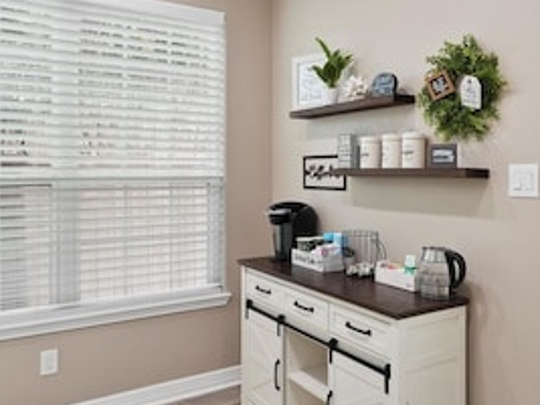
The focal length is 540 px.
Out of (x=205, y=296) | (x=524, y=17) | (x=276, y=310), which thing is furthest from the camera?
(x=205, y=296)

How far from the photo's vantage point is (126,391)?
327 cm

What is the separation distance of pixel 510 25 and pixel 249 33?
6.39ft

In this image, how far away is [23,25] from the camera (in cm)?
289

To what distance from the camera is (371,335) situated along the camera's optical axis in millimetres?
2128

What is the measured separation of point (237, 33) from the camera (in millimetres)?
3493

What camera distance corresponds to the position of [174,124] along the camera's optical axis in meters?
3.34

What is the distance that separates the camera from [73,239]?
312 centimetres

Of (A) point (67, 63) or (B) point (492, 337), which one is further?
(A) point (67, 63)

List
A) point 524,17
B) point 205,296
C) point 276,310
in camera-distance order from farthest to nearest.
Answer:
point 205,296 > point 276,310 > point 524,17

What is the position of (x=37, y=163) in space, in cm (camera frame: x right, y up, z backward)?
(-121, 22, -297)

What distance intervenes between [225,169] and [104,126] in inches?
30.9

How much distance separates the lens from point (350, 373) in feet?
7.36

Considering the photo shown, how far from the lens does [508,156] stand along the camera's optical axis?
6.52ft

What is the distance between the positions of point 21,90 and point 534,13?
2.48 meters

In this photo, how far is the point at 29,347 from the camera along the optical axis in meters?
3.02

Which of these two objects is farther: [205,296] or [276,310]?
[205,296]

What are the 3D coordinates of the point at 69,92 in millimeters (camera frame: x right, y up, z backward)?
(-1071, 609, -3020)

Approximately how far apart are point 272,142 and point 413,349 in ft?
6.44

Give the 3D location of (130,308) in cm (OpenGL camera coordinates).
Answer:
(-78, -60, -325)

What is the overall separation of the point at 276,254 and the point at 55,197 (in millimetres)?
1246

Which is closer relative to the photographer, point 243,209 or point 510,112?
point 510,112

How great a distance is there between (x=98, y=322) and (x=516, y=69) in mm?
2537
